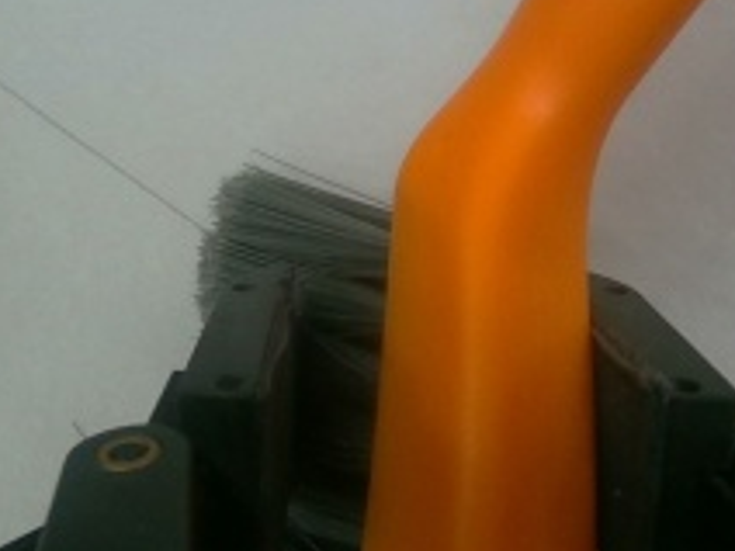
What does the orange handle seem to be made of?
Smooth plastic, by the look of it.
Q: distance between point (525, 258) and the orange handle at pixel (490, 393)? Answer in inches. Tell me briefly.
Just about 0.6 inches.
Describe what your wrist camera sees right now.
A smooth orange handle runs up between two dark gripper jaws, with a bundle of grey bristles showing behind it. A few stray bristles stick out from the bundle. The background is a plain, pale grey surface.
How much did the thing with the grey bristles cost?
I can't tell its price from the photo.
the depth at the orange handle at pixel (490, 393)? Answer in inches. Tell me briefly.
The camera is 3.1 inches from the orange handle at pixel (490, 393).
